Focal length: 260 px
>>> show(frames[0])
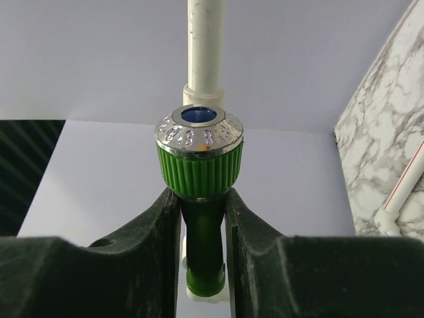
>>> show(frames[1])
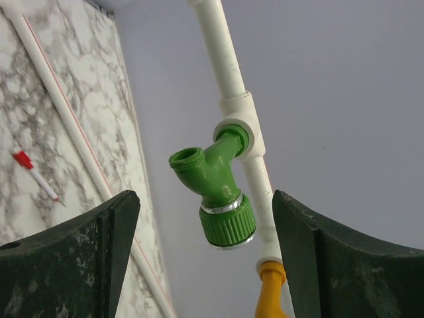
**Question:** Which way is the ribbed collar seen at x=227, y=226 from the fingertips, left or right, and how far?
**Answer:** right 1.5 cm

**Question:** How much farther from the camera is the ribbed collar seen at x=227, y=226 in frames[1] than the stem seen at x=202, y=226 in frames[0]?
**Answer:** 4.9 cm

